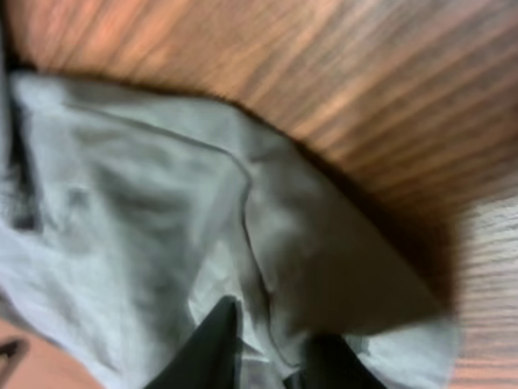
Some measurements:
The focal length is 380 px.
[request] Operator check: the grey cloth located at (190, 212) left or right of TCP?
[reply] left
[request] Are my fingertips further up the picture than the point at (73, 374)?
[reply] yes
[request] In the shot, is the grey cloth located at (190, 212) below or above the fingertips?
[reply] above
